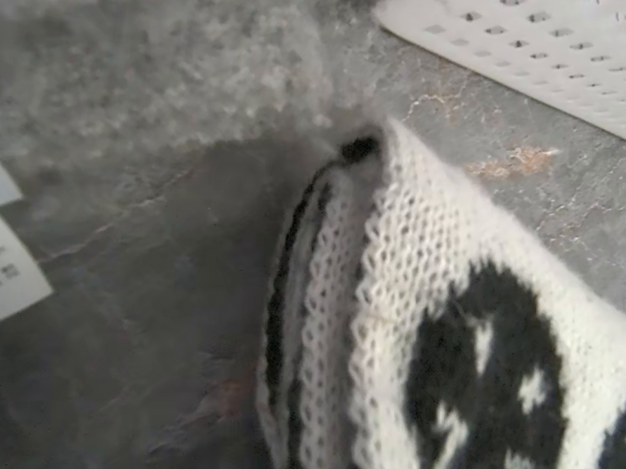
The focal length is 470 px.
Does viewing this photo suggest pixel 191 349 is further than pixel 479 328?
Yes

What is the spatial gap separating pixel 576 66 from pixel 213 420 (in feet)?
0.481

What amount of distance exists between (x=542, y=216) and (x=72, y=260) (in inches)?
6.82

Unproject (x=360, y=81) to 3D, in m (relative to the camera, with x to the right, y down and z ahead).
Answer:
(0.016, -0.044, 0.150)

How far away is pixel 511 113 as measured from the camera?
0.192 metres

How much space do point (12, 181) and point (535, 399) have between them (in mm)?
118

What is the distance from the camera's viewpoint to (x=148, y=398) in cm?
10.6

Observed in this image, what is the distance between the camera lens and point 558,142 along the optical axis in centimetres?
20.8

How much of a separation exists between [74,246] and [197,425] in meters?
0.046

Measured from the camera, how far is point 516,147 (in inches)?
7.49

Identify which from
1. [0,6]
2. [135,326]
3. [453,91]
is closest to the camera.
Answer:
[0,6]

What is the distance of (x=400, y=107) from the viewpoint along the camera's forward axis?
0.158 meters

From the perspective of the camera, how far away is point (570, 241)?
0.203 m

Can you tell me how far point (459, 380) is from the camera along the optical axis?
8.5cm

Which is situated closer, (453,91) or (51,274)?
(51,274)

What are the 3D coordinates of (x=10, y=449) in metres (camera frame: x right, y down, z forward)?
(-0.057, 0.039, 0.093)

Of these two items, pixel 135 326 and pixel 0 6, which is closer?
pixel 0 6

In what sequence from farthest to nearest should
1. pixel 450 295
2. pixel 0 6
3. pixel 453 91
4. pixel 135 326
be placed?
pixel 453 91 → pixel 135 326 → pixel 450 295 → pixel 0 6

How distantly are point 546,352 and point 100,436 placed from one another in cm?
10.2

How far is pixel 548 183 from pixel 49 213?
18.5 cm

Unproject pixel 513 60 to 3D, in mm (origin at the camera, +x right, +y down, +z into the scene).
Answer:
(66, -53, 152)

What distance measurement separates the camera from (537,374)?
105 millimetres

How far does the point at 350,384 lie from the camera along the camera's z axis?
73 millimetres
